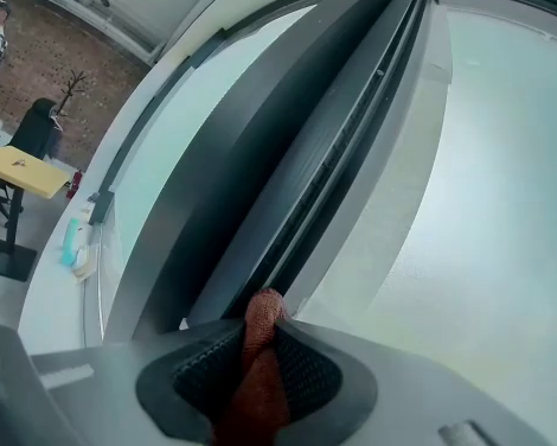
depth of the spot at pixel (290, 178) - 0.109 meters
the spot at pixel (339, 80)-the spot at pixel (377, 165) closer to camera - the spot at pixel (339, 80)
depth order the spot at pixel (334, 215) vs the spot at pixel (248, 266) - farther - the spot at pixel (334, 215)
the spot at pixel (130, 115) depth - 1.670 meters
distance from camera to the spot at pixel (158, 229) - 0.121 meters
